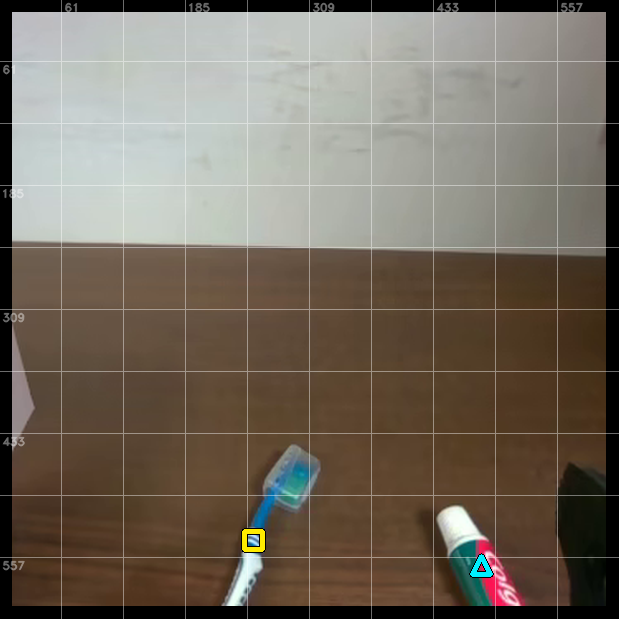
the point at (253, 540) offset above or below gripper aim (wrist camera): Down 15 cm
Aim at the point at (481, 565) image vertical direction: Down
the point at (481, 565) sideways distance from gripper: Right 10 cm
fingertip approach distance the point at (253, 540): 13 cm
